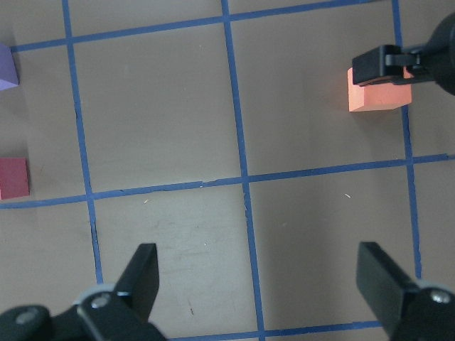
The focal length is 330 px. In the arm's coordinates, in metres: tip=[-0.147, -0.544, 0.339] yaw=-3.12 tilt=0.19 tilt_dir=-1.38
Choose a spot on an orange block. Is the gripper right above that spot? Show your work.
Orange block: at (387, 96)
Spot straight below the gripper: (253, 190)
Gap right in the image: about 0.172 m
Gap up in the image: about 0.125 m
Image right, in the arm's axes = (cos(yaw), sin(yaw)) = (cos(-3.12), sin(-3.12)) = (-1.000, -0.022)
Image up, in the arm's axes = (-sin(yaw), cos(yaw)) = (0.022, -1.000)
Move = gap right * image right + gap up * image up = 0.172 * (-1.000, -0.022) + 0.125 * (0.022, -1.000) = (-0.169, -0.129) m
New position = tip + move = (-0.147, -0.544) + (-0.169, -0.129) = (-0.316, -0.673) m
Distance to move = sqrt((-0.169)^2 + (-0.129)^2) = 0.213 m
Lined up (within 0.02 m)? 0.213 >= 0.02, so no
